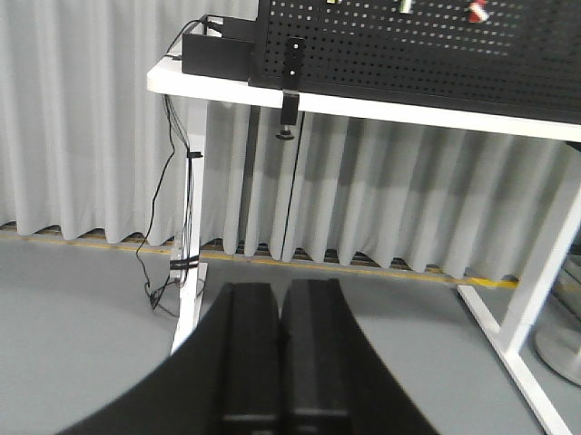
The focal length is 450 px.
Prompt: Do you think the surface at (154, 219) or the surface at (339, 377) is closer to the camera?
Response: surface at (339, 377)

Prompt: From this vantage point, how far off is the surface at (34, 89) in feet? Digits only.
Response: 5.0

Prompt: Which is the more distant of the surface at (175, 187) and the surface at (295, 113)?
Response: surface at (175, 187)

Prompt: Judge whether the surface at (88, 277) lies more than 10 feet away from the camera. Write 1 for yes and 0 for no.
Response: 0

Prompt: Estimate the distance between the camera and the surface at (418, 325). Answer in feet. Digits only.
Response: 5.1

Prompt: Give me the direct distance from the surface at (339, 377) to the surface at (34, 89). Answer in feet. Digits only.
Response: 5.6

